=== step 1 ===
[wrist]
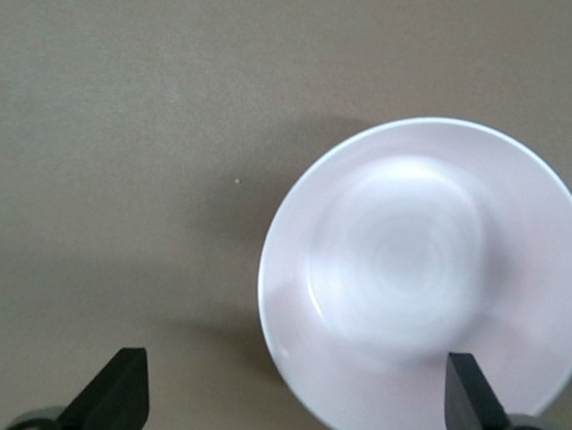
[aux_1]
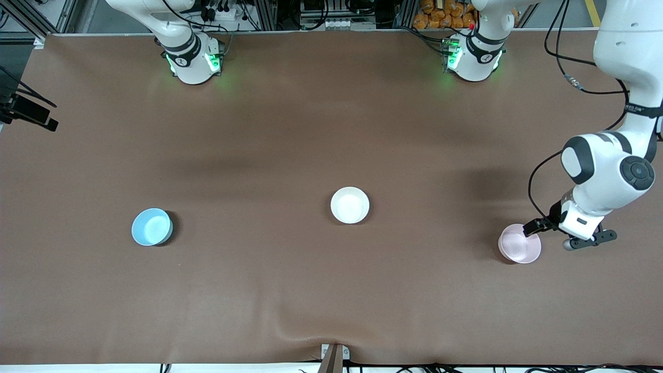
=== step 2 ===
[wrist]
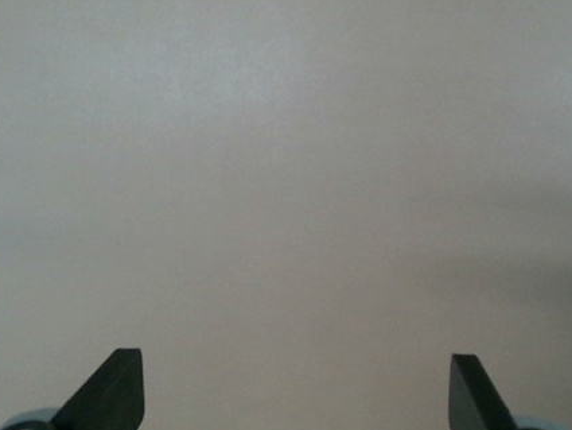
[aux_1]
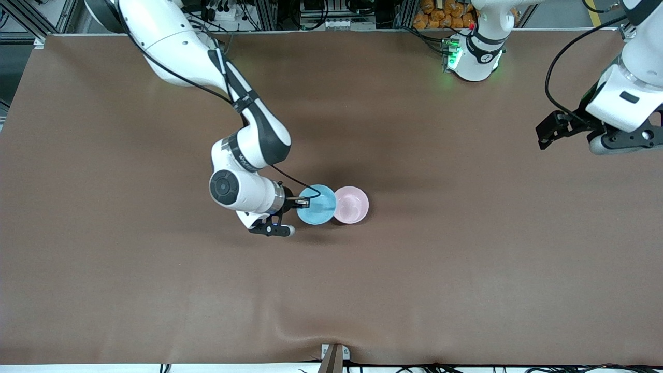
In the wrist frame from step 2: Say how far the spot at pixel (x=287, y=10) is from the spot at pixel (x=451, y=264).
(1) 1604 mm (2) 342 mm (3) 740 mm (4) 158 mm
(2)
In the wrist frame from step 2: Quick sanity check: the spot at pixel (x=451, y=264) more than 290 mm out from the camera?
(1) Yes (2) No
(1)
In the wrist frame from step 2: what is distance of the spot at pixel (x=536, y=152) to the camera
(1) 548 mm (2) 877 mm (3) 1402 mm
(1)
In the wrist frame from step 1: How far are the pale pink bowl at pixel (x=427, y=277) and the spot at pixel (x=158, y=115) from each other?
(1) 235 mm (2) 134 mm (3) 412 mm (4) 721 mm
(2)
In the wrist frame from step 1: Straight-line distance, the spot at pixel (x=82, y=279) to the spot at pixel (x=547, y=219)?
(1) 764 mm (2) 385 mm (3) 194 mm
(3)
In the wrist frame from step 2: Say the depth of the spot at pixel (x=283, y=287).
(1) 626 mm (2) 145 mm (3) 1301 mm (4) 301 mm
(1)
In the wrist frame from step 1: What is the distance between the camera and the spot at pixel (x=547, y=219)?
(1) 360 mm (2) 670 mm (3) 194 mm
(3)
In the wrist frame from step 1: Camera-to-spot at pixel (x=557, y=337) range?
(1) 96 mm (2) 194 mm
(2)
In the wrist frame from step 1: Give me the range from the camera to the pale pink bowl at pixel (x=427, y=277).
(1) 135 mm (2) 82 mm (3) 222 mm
(3)
